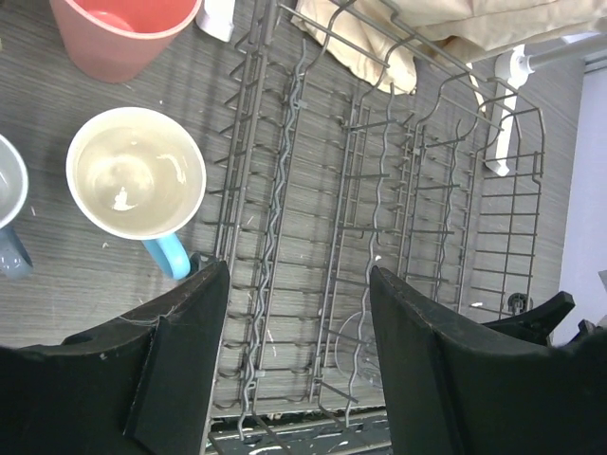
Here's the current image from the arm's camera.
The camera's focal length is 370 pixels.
**Question:** Relative to my gripper, is the glossy blue mug at (136,171) on the left or the right?
**Answer:** Left

**Question:** How deep is the glossy blue mug at (136,171) relative to the fingertips, in the gripper's pointing direction? No need to be exact. Don't use digits.
**Answer:** Fifteen centimetres

**Question:** How far forward until the jaws are level with the salmon-pink mug at (112,37)? No need to be exact. Don't use digits.
**Answer:** Thirteen centimetres

